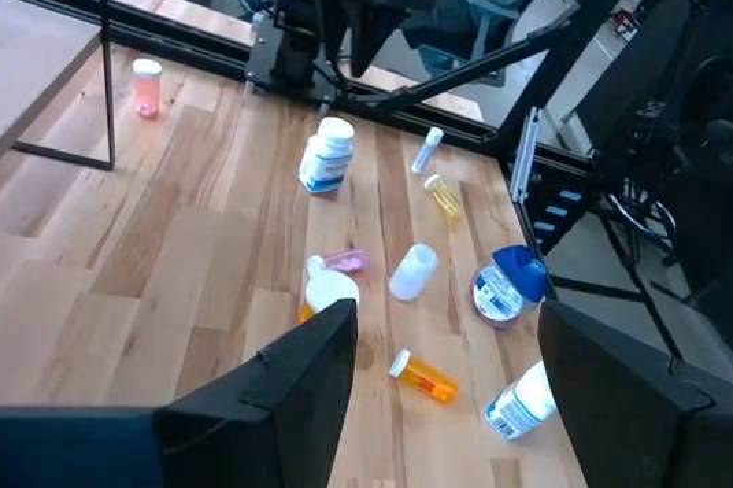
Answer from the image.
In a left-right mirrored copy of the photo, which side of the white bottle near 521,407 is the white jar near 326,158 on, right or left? Right
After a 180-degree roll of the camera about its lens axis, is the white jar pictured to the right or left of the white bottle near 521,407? Right
